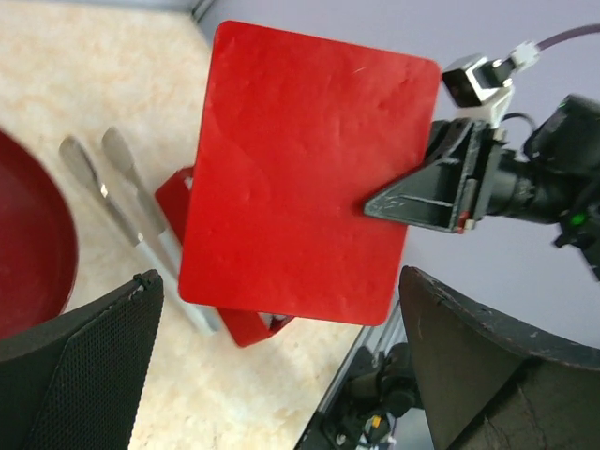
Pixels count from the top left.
distance from camera to point (152, 32) (inches) = 27.7
point (15, 136) camera distance (inches) = 17.3
depth reading for point (98, 366) (inches) = 3.6
point (63, 280) depth estimate (inches) = 15.7
farther object (point (0, 422) | point (165, 112)) = point (165, 112)
